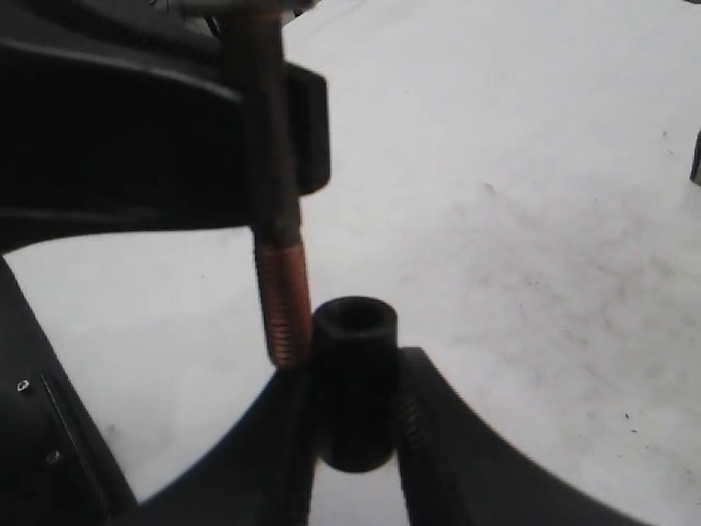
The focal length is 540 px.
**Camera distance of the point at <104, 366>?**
15.1 inches

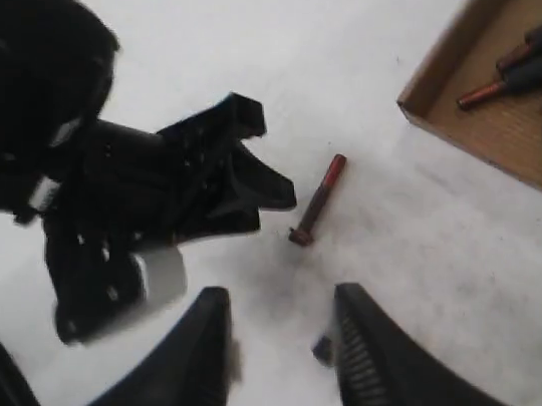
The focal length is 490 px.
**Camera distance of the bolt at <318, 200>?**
14.2 inches

